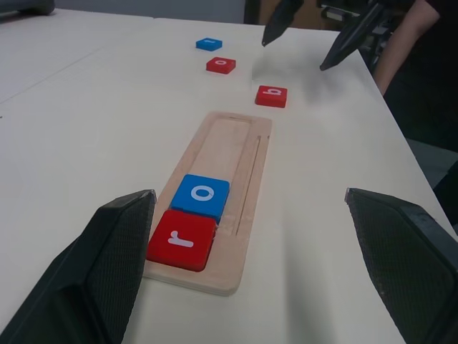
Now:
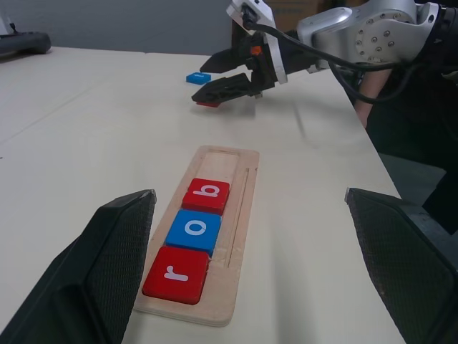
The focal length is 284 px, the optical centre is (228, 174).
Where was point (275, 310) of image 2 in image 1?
[285, 282]
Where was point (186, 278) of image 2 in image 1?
[191, 244]
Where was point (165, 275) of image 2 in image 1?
[169, 240]
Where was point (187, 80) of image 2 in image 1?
[197, 46]
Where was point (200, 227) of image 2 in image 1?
[208, 193]
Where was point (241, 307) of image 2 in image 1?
[249, 277]
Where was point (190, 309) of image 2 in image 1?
[195, 276]
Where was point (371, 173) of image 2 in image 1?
[390, 147]
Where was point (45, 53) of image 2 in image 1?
[48, 15]
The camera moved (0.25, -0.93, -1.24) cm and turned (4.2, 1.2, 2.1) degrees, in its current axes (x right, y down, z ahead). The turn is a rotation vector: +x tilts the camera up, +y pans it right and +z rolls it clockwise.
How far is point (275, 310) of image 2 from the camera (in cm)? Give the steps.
Same point in image 1: (285, 282)
Lens distortion: small
Corrected for the turn = (285, 282) rotated by (-4.2, -1.2, -2.1) degrees = (285, 304)
Disparity in x = 285 - 275 = 10 px
Pixels from centre = 285 - 228 = 57 px
Depth = (focal length · move right - pixels from centre · move ahead) / disparity = (284 · 0.25 - 57 · (-1.24)) / 10 = (71 - (-70.68)) / 10 = 141.68 / 10 = 14.2 cm
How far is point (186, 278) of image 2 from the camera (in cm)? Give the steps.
Same point in image 1: (191, 244)
Lens distortion: small
Corrected for the turn = (191, 244) rotated by (-4.2, -1.2, -2.1) degrees = (187, 268)
Disparity in y = 268 - 278 = -10 px
Pixels from centre = 268 - 174 = 94 px
Depth = (focal length · move down - pixels from centre · move ahead) / disparity = (284 · (-0.93) - 94 · (-1.24)) / (-10) = (-264.12 - (-116.56)) / (-10) = -147.56 / (-10) = 14.8 cm
